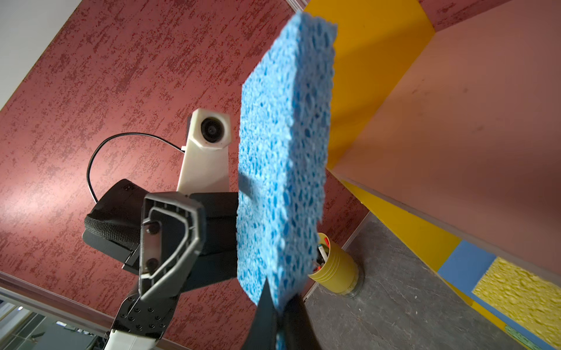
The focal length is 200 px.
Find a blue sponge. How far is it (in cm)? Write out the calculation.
Location: (285, 119)
Opposite edges: (271, 296), (292, 17)
Size in pixels = sqrt((292 - 271)^2 + (296 - 17)^2) = 280 px
Physical size ≈ 9.4 cm
Depth = focal length * physical size / size in pixels = 200 * 9.4 / 280 = 6.7 cm
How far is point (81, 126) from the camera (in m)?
0.48
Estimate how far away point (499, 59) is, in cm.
14.8
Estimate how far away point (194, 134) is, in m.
0.17
